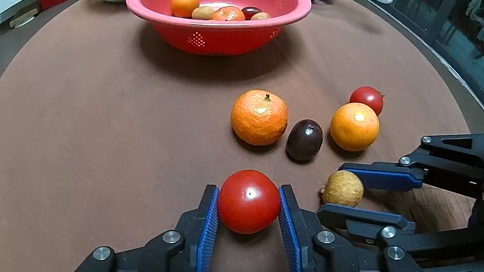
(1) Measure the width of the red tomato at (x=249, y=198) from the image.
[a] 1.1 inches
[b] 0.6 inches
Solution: a
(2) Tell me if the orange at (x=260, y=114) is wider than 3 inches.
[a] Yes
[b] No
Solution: b
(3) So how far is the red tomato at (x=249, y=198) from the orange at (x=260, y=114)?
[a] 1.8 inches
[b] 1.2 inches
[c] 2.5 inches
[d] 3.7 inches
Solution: c
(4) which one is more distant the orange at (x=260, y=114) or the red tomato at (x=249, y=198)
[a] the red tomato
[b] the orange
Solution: b
